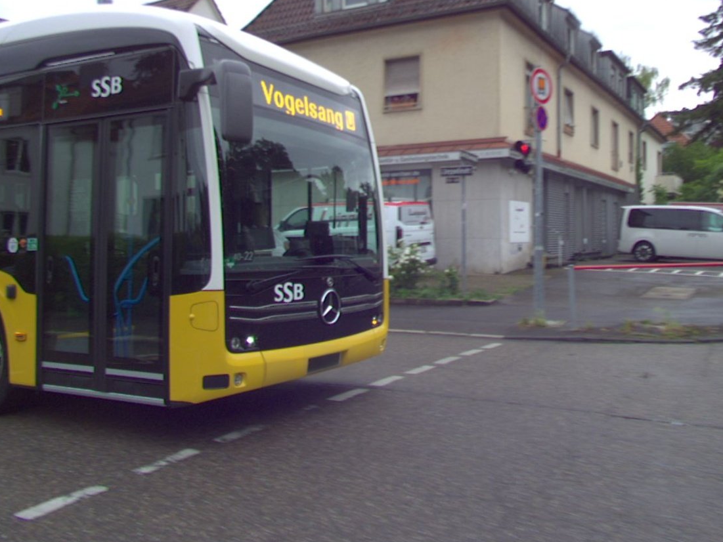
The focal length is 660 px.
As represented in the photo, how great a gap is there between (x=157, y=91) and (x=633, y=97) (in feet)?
120

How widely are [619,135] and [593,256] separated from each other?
7569 millimetres

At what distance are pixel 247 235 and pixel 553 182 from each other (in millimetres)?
15754

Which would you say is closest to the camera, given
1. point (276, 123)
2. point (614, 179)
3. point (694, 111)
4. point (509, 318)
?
point (276, 123)

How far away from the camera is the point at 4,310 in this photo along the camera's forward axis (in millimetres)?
5604

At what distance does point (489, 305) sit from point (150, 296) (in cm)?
887

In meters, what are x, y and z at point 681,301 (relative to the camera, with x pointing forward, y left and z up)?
(12.77, -6.52, -0.62)

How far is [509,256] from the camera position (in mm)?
17674

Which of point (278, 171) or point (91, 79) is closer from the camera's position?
point (91, 79)

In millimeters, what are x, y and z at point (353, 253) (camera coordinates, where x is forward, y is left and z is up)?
(6632, 69, 172)

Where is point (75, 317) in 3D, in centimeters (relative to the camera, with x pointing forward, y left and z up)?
(523, 212, -32)

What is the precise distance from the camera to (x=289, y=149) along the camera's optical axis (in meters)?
6.12

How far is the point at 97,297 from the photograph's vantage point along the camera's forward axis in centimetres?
510

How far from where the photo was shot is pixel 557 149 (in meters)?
21.0

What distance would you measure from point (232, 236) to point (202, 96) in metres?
2.73

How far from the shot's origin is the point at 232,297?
5.11 meters

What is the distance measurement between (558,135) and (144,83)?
735 inches

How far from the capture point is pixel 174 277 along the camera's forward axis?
15.5 ft

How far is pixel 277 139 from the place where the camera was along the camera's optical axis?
5.86 m

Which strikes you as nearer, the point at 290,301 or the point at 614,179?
the point at 290,301

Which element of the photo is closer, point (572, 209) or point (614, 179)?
point (572, 209)

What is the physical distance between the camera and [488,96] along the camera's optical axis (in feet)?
56.1

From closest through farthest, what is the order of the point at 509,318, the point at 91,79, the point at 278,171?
the point at 91,79 → the point at 278,171 → the point at 509,318
